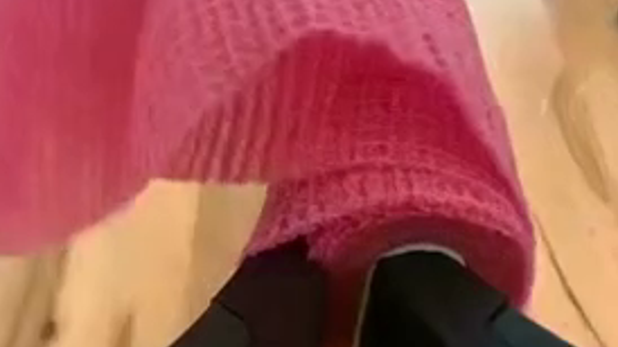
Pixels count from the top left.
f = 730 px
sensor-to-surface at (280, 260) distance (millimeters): 87
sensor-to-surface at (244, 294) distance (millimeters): 77
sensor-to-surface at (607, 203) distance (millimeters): 322
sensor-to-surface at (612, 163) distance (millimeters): 337
